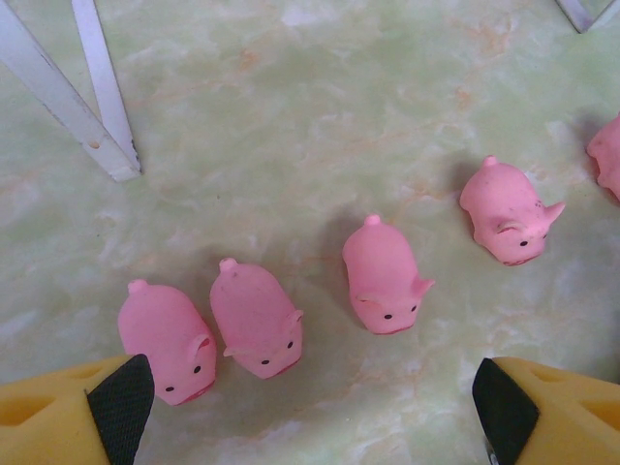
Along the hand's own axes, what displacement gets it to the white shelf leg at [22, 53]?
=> 8.4cm left, 6.4cm up, 4.9cm forward
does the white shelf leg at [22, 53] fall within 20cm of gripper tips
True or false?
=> True
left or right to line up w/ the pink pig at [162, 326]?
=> Left
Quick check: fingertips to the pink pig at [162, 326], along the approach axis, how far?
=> About 3.6cm
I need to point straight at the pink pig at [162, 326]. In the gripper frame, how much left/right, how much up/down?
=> 5.7cm left, 2.7cm down
